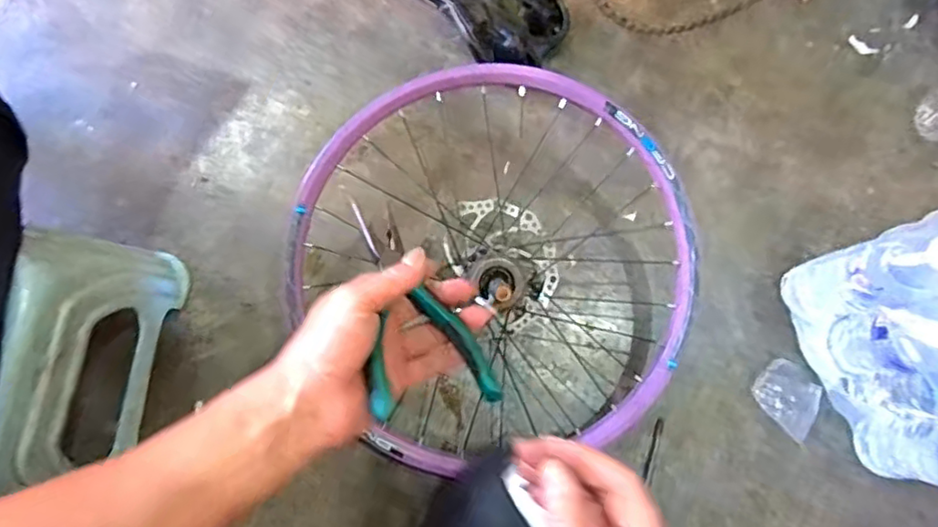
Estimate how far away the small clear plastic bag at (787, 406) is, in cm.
68.6
